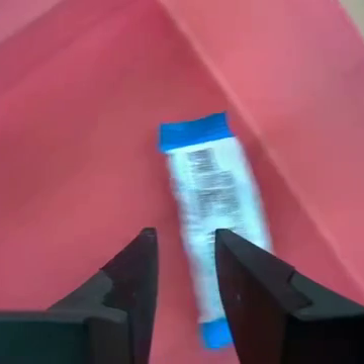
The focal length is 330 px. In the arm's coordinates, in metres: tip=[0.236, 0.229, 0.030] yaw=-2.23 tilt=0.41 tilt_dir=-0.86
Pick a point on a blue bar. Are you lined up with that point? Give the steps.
Blue bar: pixel (210, 216)
Spot straight below the gripper: (174, 233)
Gap right in the picture ~ 0.013 m
Gap up in the picture ~ 0.008 m
Picture right, in the arm's axes = (cos(yaw), sin(yaw)) = (cos(-2.23), sin(-2.23)) = (-0.612, -0.790)
Picture up, in the arm's axes = (-sin(yaw), cos(yaw)) = (0.790, -0.612)
Move = gap right * picture right + gap up * picture up = 0.013 * (-0.612, -0.790) + 0.008 * (0.790, -0.612) = (-0.002, -0.015) m
Target = tip + move = (0.236, 0.229) + (-0.002, -0.015) = (0.234, 0.214) m
Distance to move = sqrt((-0.002)**2 + (-0.015)**2) = 0.015 m
Lined up (within 0.02 m)? 0.015 < 0.02, so yes
